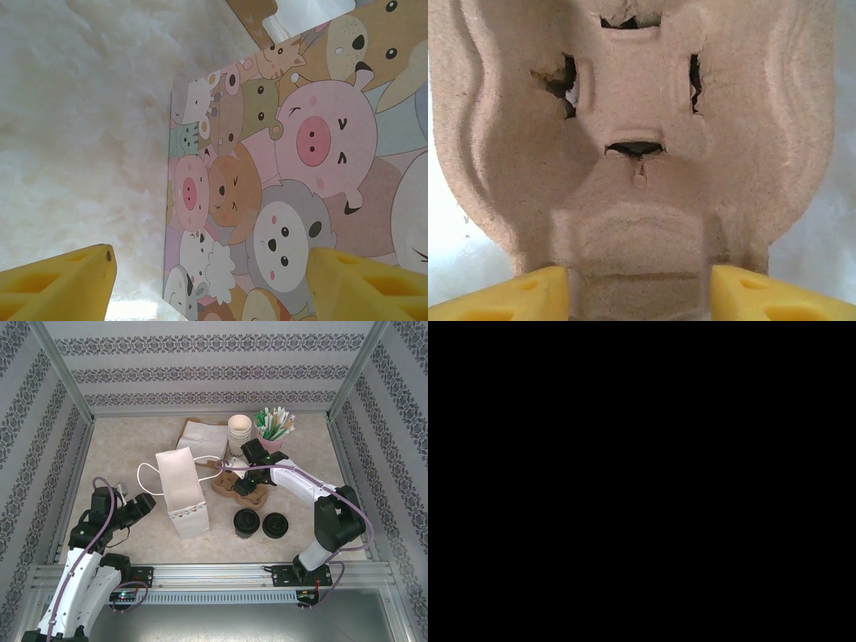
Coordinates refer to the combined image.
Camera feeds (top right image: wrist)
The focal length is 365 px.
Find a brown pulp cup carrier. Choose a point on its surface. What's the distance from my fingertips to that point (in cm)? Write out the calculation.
Where the fingertips would meet: at (640, 283), depth ≈ 9.3 cm
Brown pulp cup carrier: at (620, 105), depth ≈ 12.9 cm
Forward = object depth - fingertip depth = 12.9 - 9.3 = 3.6 cm
Right of the fingertips ≈ -0.7 cm
Down from the fingertips ≈ -5.0 cm
Total distance = √(forward² + right² + down²) = √(3.6² + (-0.7)² + (-5.0)²) = 6.2 cm
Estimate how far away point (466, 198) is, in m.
0.092
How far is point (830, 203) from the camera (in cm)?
17.9
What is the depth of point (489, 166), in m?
0.094
